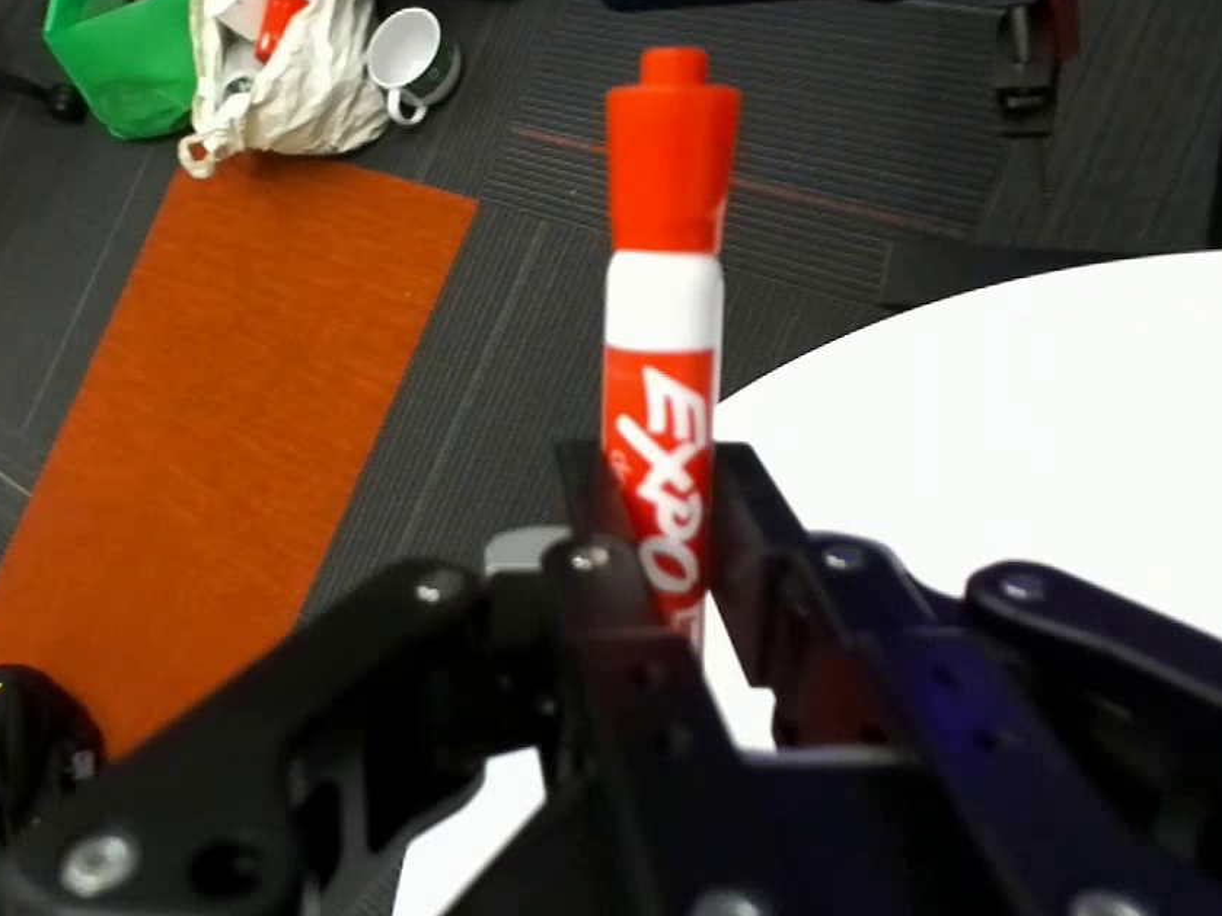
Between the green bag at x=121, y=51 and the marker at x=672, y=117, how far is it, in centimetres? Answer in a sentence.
Going straight from the marker at x=672, y=117 to the green bag at x=121, y=51 covers 154cm.
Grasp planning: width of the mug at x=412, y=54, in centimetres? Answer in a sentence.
The mug at x=412, y=54 measures 13cm across.
